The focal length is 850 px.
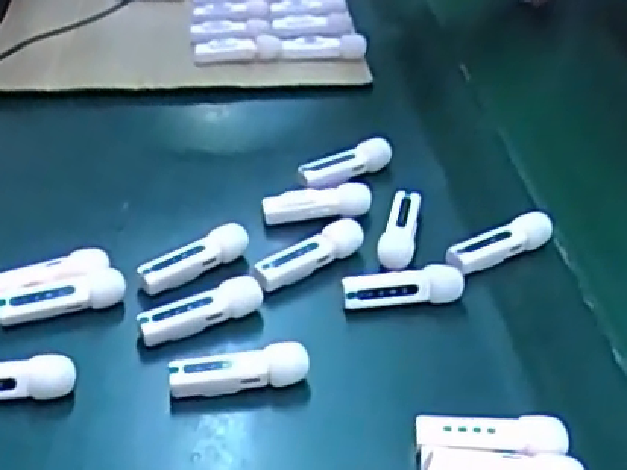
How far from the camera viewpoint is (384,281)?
44.3 centimetres

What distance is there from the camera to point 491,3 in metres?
0.781

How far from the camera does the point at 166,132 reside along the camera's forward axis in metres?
0.609

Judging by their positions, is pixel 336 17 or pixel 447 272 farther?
pixel 336 17

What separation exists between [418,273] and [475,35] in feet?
1.376

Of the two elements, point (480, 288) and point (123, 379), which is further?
point (480, 288)

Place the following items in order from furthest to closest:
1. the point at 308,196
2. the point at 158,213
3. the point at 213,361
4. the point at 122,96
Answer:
the point at 122,96, the point at 158,213, the point at 308,196, the point at 213,361

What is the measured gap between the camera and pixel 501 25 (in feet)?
2.617

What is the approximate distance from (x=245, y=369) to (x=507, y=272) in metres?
0.170

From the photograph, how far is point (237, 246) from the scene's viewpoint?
47.0cm

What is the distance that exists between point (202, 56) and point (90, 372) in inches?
12.42

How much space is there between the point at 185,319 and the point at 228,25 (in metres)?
0.345

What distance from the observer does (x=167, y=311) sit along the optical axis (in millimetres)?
417

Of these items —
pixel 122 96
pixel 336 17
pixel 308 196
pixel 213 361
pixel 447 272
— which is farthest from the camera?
pixel 336 17

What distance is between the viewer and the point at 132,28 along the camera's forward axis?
71.3 centimetres

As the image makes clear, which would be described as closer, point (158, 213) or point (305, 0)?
point (158, 213)

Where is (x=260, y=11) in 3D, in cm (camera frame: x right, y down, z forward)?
(-4.4, -18.6, 70.2)

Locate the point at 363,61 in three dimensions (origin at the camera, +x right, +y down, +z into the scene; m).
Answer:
(0.038, -0.132, 0.645)

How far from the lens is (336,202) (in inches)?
19.64

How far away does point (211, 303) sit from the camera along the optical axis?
42.2 centimetres

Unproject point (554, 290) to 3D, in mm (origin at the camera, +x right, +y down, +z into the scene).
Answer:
(137, 32, 489)

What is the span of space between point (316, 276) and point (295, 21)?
293 mm
